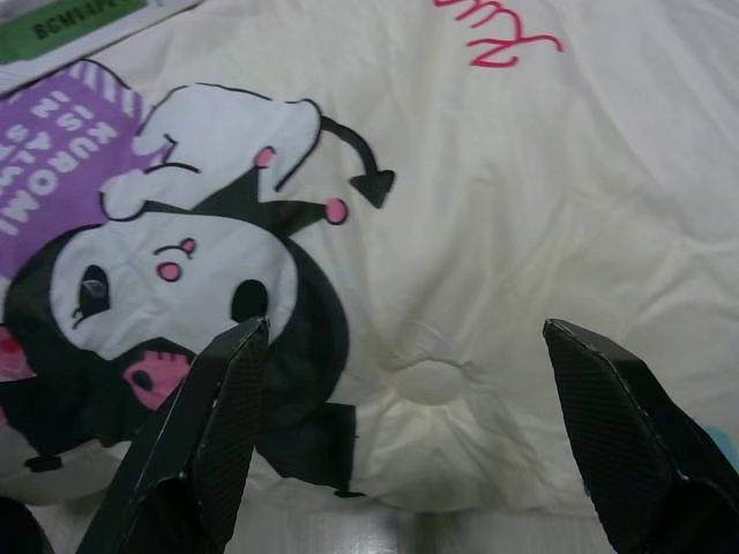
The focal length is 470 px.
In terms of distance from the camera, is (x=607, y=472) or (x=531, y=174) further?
(x=531, y=174)

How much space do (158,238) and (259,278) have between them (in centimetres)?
4.6

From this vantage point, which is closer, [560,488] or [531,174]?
[531,174]

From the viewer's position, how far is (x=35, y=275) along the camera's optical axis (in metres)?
0.199

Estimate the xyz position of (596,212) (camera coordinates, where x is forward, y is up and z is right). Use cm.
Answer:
(21.4, 2.9, 10.3)

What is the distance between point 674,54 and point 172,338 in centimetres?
28.5

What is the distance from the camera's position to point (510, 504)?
0.915 feet

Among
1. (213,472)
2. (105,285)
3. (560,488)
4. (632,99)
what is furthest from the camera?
(560,488)

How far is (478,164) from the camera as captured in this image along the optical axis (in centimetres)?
22.1

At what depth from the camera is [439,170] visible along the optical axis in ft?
0.723

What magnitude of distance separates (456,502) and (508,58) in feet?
0.812

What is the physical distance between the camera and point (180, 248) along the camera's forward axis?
7.98 inches

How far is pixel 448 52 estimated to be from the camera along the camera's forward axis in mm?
247

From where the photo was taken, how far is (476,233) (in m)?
0.215

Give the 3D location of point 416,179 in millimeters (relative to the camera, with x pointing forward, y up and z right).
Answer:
(219, 44, 22)

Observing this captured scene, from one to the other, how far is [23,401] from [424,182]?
21.2 centimetres

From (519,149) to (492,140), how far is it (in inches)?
0.51

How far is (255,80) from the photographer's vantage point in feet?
0.767

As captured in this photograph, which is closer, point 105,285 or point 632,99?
point 105,285

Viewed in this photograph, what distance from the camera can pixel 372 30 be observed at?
0.256m

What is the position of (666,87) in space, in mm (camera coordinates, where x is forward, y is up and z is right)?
(237, 95, 149)

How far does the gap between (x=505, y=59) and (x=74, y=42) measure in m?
0.212

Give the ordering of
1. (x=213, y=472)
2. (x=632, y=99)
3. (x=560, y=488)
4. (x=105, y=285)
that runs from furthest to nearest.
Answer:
(x=560, y=488), (x=632, y=99), (x=105, y=285), (x=213, y=472)
